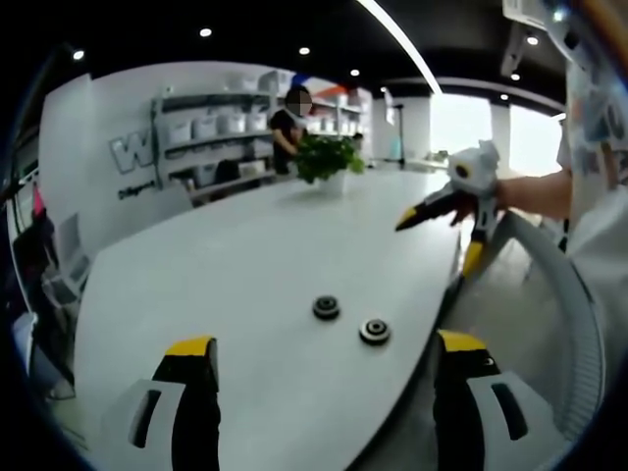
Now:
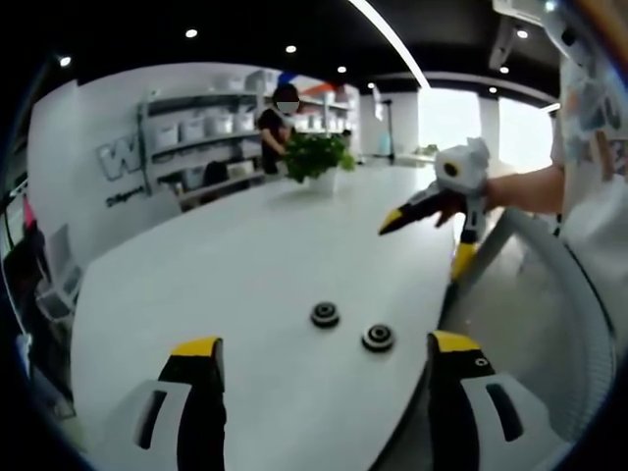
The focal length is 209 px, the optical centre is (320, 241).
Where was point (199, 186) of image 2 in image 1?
[211, 183]
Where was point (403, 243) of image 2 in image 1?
[410, 244]
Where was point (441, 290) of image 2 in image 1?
[441, 289]
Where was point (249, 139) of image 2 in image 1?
[261, 139]
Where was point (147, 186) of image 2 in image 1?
[159, 181]
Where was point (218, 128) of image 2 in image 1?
[231, 126]
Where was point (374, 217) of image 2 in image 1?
[382, 218]
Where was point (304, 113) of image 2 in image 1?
[317, 115]
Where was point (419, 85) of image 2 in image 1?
[431, 91]
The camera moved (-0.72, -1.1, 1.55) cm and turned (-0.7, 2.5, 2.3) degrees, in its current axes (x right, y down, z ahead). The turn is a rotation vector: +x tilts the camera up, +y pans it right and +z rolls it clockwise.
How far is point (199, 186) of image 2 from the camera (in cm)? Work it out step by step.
Match in image 1: (211, 183)
Lens distortion: too large to triangulate
Depth by eye ≈ 203.0 cm
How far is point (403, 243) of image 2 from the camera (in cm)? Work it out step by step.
Match in image 1: (410, 244)
Lens distortion: small
Corrected for the turn = (410, 244) rotated by (0.7, -2.5, -2.3) degrees = (399, 238)
Shift in y = 238 − 243 = -5 px, too small to triangulate
Depth by eye ≈ 49.5 cm
